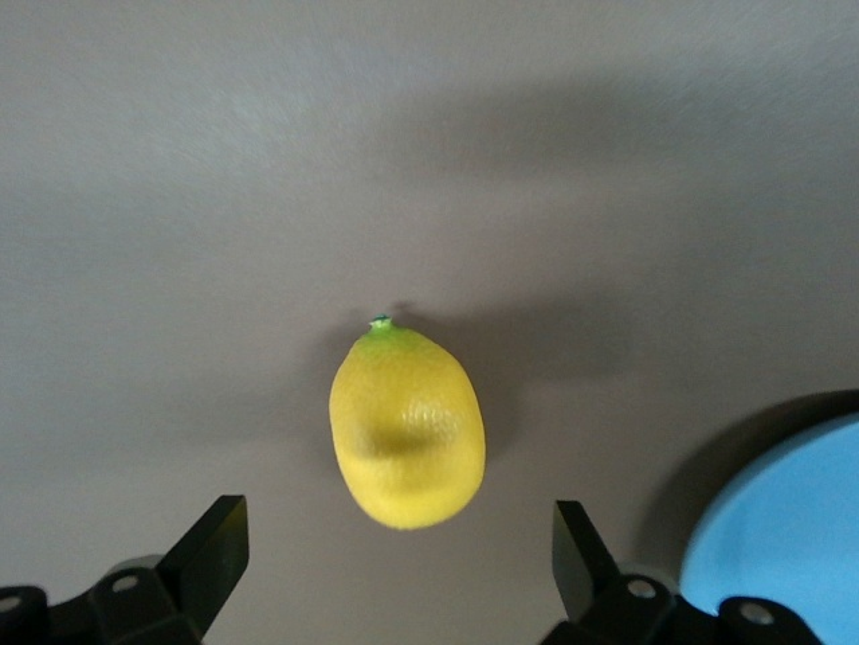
**Question:** Are my fingertips within 2 inches of the lemon? (yes/no)
**Answer:** yes

